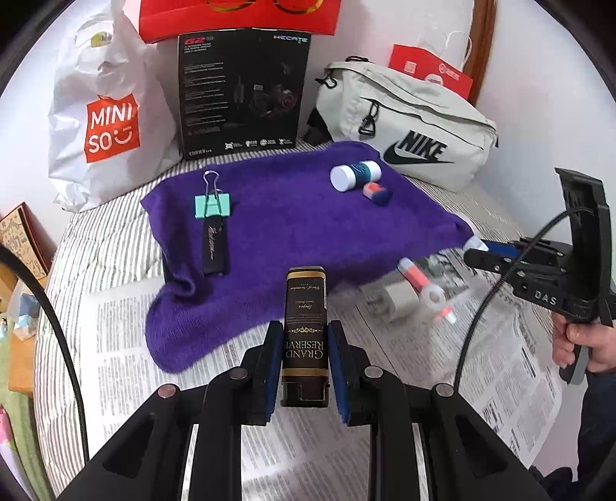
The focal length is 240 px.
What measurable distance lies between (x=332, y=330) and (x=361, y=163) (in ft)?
0.937

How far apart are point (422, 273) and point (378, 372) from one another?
0.188 meters

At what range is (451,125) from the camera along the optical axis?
1.048 ft

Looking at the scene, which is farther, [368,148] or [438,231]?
[368,148]

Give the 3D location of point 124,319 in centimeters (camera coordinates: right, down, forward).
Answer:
(-16.5, 4.7, 16.7)

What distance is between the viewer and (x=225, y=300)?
15.9 centimetres

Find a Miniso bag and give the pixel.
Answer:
(104, 123)

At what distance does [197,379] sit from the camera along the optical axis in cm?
15.2

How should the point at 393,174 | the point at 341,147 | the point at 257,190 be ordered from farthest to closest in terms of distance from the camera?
1. the point at 341,147
2. the point at 393,174
3. the point at 257,190

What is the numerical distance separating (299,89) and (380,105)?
0.465 feet

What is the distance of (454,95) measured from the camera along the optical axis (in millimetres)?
310

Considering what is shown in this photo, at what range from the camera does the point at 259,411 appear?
0.062 meters

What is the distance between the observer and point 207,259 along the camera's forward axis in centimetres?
20.7

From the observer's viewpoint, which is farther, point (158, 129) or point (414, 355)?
point (158, 129)

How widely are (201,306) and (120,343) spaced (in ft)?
0.319

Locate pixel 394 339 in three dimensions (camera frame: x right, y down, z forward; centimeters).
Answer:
(7.9, 6.4, 19.3)

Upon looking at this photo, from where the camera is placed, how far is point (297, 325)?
0.120 m

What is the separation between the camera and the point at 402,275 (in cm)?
24.1
